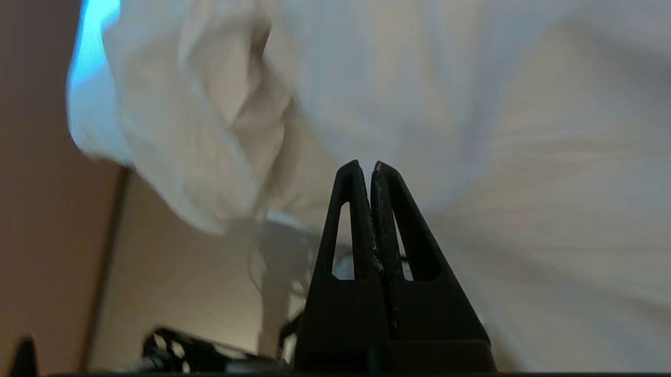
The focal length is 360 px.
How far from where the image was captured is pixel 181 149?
0.33 m

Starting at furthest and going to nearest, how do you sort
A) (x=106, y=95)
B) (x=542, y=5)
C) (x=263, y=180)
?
1. (x=106, y=95)
2. (x=263, y=180)
3. (x=542, y=5)

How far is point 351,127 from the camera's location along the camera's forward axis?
12.51 inches

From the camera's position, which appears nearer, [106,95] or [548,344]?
[548,344]

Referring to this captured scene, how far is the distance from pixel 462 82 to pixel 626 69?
11.8 cm

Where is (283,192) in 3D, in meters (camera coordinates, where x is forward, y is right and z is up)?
(0.395, -0.057, -0.004)

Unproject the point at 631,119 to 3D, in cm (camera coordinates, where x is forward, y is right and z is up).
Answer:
(25.8, 21.9, 5.1)

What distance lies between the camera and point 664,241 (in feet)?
0.81

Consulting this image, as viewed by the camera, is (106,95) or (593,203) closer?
(593,203)

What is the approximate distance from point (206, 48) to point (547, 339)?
0.38m

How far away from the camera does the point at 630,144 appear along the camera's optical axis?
258mm

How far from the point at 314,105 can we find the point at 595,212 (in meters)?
0.24

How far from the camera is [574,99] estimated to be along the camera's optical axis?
27.5 centimetres

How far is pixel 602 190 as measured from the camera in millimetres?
266

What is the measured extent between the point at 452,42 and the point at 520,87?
0.06m

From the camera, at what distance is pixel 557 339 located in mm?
305

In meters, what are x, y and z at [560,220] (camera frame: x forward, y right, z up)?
(0.283, 0.180, -0.026)

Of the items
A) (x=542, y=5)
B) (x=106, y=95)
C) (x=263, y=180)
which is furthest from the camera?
(x=106, y=95)

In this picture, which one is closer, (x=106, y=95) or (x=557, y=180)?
(x=557, y=180)

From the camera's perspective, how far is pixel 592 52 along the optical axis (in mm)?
270

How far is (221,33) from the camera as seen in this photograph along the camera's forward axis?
0.29 meters

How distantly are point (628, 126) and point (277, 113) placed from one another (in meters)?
0.27

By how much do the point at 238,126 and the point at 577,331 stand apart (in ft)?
1.11
